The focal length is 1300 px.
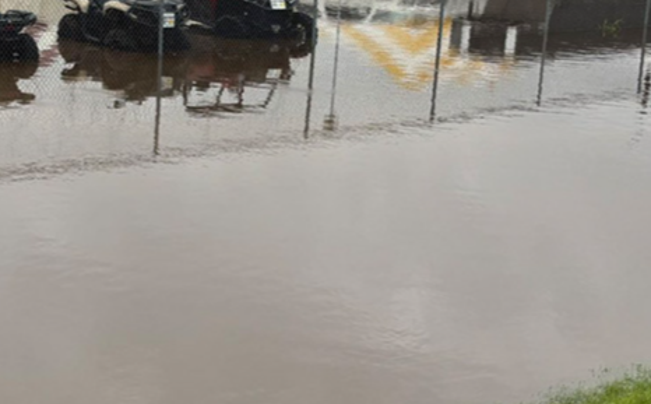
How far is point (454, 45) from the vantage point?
22499mm

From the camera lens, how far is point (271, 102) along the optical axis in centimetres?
1575

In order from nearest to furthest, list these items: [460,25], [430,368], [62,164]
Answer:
[430,368] → [62,164] → [460,25]

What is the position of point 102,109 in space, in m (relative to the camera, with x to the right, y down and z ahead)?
(-2.53, -1.05, 14.60)

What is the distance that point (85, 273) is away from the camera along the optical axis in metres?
8.70

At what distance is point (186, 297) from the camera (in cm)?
839

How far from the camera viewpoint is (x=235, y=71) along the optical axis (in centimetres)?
1799

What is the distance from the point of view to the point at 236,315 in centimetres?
814

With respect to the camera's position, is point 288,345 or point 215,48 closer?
point 288,345

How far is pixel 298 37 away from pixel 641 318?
524 inches

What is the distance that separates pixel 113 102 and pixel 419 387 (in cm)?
868

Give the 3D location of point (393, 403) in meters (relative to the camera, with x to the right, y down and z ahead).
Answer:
(0.35, 1.07, 7.02)

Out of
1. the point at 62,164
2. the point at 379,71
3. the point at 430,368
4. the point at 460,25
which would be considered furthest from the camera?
the point at 460,25

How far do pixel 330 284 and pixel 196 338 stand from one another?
4.70 feet

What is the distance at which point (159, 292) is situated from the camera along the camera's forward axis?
8426mm

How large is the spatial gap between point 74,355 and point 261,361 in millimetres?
1065

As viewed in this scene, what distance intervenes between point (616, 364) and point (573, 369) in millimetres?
306

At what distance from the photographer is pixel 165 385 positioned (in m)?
7.00

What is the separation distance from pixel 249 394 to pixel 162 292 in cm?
166

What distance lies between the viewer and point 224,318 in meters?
8.08

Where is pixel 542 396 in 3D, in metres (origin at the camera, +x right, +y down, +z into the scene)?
(1.16, 1.05, 7.25)

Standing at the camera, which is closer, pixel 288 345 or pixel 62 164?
pixel 288 345

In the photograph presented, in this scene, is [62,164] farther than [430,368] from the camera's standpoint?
Yes
